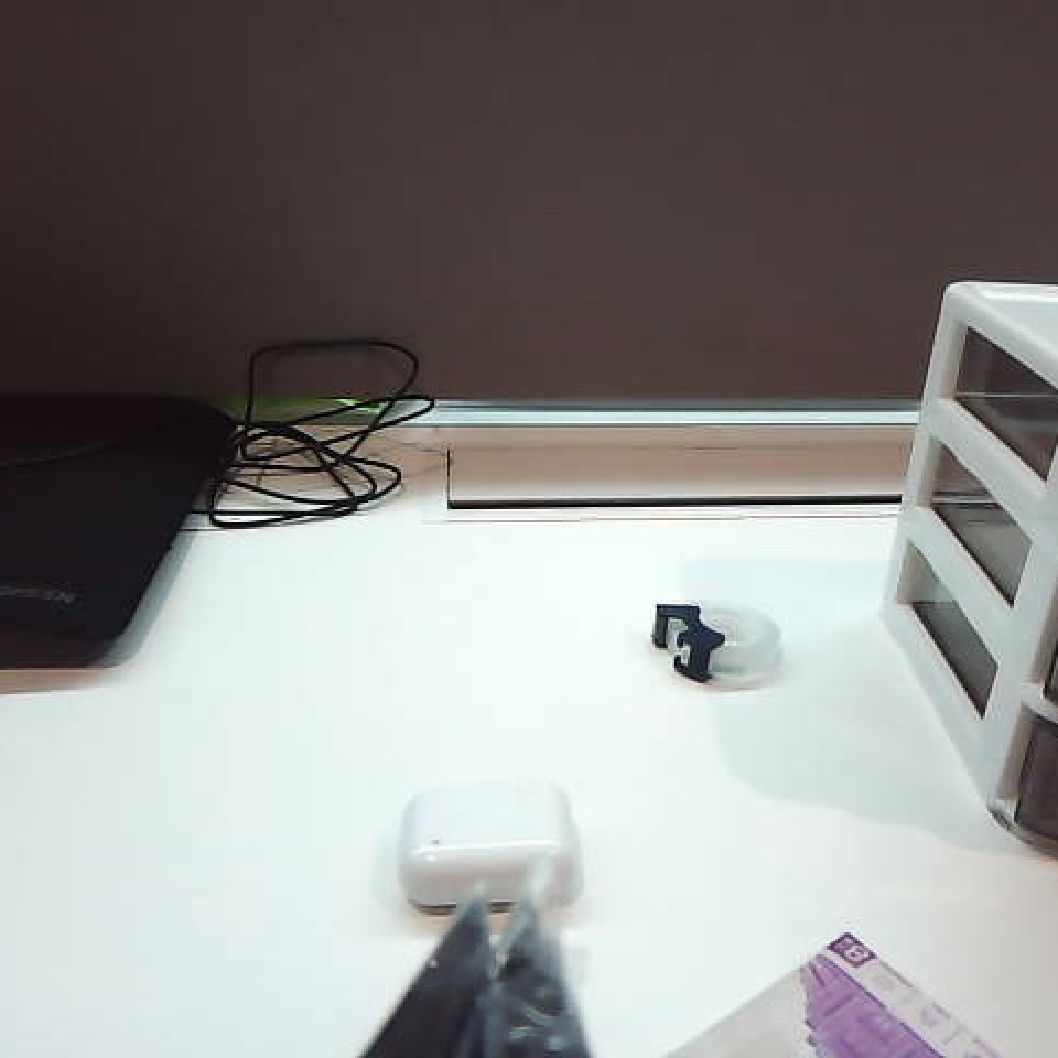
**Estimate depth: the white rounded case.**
0.303 metres

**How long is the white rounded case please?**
0.054 metres

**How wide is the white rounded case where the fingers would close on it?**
0.038 metres

